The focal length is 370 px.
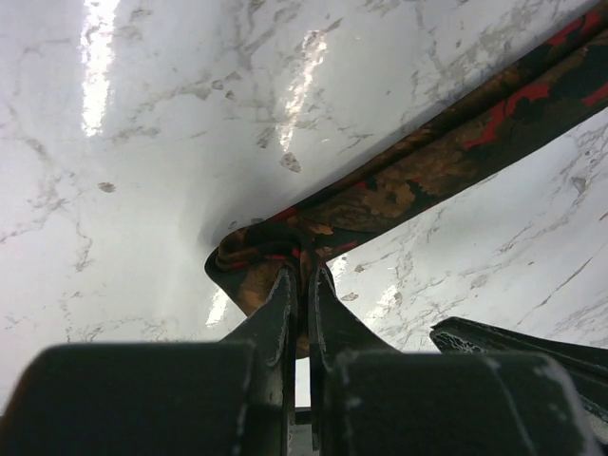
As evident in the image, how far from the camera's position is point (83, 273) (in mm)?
172

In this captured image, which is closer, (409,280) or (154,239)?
(154,239)

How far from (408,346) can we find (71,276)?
0.757 feet

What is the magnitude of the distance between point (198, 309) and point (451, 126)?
0.521ft

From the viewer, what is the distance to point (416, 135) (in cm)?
16.3

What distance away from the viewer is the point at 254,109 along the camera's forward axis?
0.141 metres

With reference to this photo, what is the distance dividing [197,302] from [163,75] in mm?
120

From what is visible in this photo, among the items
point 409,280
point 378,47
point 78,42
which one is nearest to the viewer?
point 78,42

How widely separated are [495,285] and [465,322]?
0.111 metres

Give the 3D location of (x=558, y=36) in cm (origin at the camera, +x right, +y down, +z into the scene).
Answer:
(10.0, -7.8, 14.8)

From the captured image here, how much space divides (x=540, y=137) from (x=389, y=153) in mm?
67

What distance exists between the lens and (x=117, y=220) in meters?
0.158

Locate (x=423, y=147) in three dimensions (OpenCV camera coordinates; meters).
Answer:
(0.050, -0.036, 0.164)

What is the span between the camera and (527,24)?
0.143 meters

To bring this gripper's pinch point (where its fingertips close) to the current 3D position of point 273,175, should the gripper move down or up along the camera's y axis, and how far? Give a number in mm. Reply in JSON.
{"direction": "up", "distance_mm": 42}

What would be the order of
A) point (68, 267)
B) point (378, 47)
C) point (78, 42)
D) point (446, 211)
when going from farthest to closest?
point (446, 211), point (68, 267), point (378, 47), point (78, 42)

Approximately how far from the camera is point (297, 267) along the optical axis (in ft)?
0.534

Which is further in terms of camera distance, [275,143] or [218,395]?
[275,143]

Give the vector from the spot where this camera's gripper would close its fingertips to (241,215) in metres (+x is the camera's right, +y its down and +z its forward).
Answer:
(-0.029, -0.025, 0.022)

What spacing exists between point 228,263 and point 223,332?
68 millimetres

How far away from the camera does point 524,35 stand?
14.6 cm

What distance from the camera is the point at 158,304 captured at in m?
0.196

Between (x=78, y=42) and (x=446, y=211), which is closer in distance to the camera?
(x=78, y=42)

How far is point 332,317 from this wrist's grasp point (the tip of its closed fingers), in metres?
0.056

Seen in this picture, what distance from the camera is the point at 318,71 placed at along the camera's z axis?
13.7 centimetres

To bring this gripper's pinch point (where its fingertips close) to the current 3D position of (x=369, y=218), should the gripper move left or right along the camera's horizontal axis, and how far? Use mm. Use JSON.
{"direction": "right", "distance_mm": 30}

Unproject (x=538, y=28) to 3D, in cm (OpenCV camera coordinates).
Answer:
(9.0, -7.9, 14.5)
